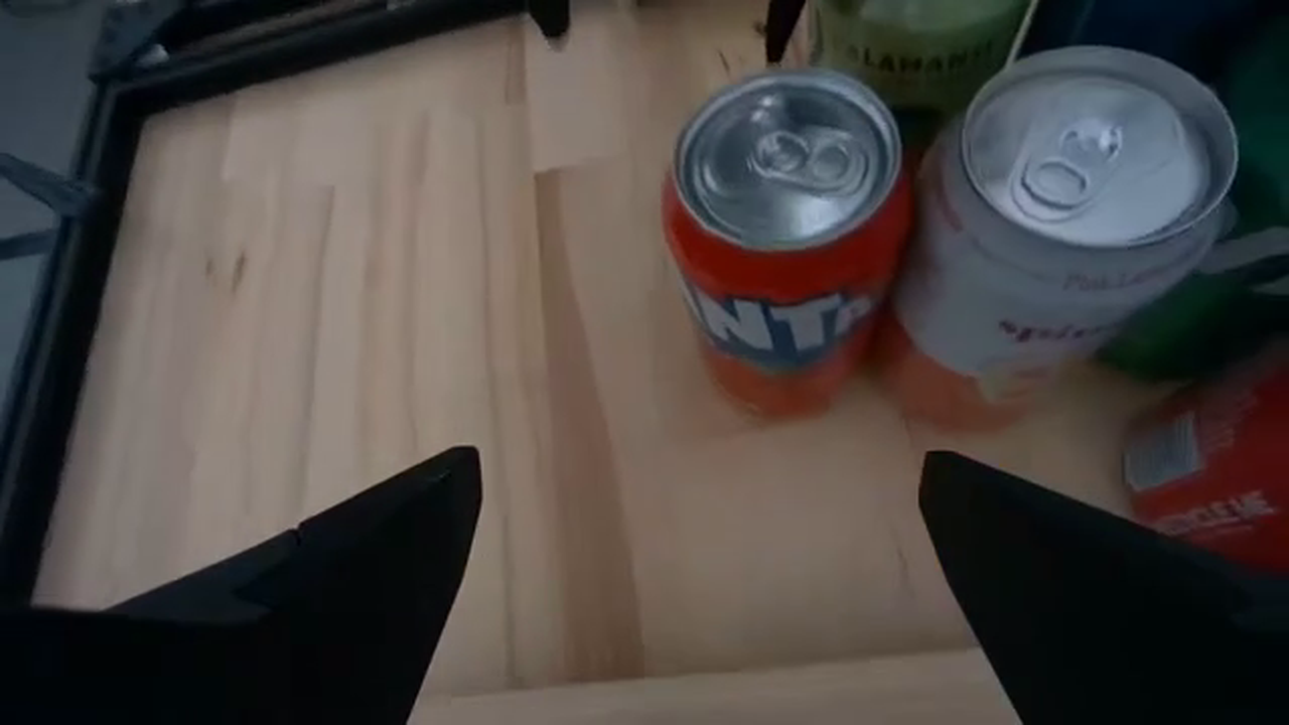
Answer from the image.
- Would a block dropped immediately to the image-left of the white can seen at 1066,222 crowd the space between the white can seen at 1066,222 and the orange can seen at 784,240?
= yes
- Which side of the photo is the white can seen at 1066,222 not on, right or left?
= left
